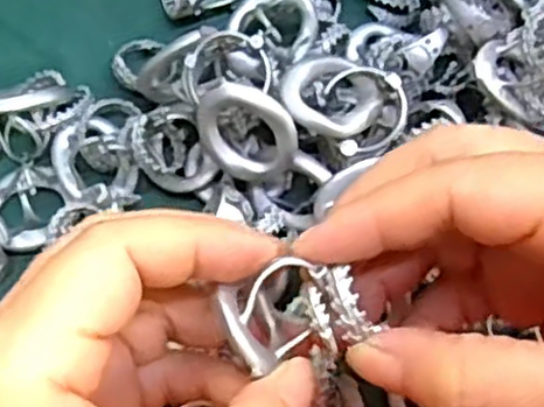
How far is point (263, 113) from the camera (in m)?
0.25
